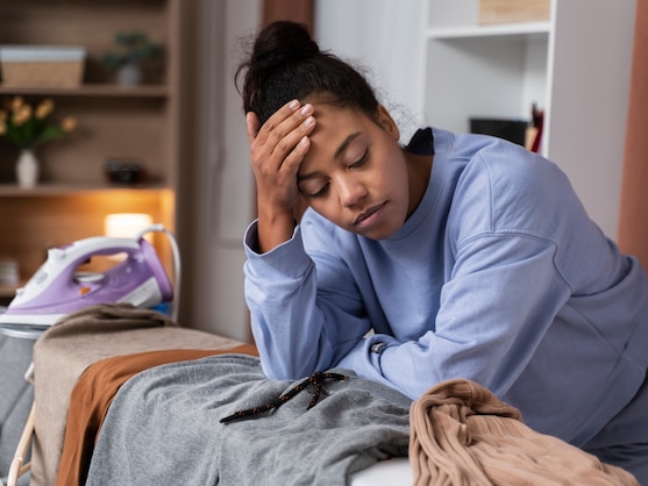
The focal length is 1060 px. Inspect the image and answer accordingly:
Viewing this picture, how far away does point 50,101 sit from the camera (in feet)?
14.3

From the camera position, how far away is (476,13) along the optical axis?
274cm

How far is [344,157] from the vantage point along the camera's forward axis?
151 centimetres

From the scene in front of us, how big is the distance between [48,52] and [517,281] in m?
3.07

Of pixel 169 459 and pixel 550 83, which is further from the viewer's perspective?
pixel 550 83

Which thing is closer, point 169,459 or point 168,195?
point 169,459

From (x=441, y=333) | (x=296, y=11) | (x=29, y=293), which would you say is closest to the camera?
(x=441, y=333)

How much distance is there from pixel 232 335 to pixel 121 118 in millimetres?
1042

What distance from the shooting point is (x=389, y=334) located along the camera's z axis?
180 cm

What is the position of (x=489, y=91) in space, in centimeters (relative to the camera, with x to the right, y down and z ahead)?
(44, -40, 278)

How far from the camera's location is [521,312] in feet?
4.86

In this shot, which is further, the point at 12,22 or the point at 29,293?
the point at 12,22

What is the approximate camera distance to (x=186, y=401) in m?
1.52

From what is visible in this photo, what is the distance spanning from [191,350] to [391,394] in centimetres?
49

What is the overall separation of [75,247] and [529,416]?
3.80 ft

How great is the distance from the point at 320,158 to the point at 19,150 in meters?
3.16

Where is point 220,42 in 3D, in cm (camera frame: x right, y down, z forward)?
(-44, -86, 452)

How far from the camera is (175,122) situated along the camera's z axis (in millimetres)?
4273

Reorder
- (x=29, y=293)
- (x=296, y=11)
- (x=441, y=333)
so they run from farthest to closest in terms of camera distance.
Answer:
(x=296, y=11) → (x=29, y=293) → (x=441, y=333)

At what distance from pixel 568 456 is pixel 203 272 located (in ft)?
12.0

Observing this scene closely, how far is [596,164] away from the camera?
2.37m

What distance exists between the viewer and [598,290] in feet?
5.46

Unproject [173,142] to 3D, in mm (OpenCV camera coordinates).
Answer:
(-608, -408, 4289)
